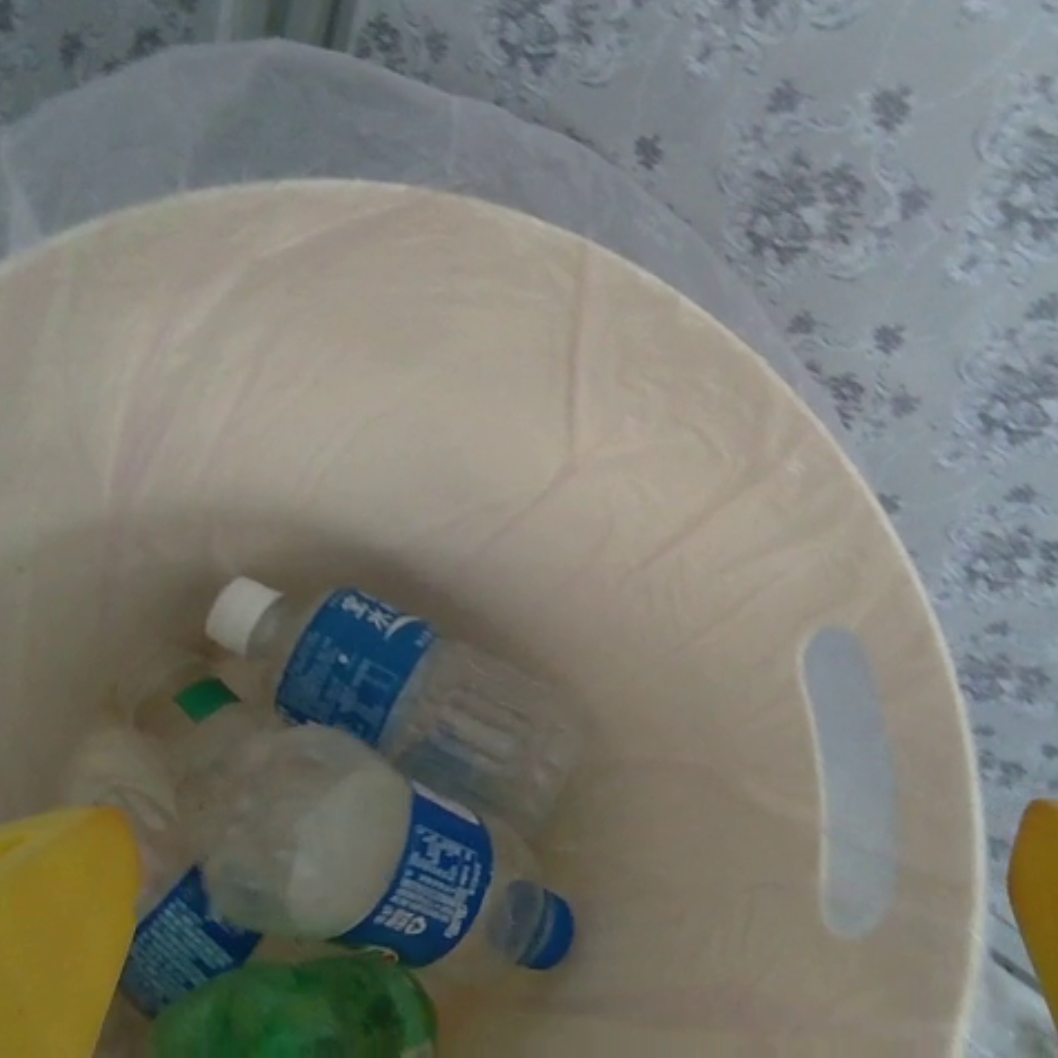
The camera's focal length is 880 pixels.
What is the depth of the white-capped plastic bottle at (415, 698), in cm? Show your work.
Actual size ≈ 16.7 cm
Opposite edges: (216, 604), (567, 771)
Apparent size = √((567 − 216)² + (771 − 604)²) = 389 px
Distance from the camera = focal length × actual size / apparent size = 880 × 16.7 / 389 = 37.8 cm
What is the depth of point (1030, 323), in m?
0.307
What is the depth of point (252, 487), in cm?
31.9
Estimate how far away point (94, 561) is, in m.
0.291
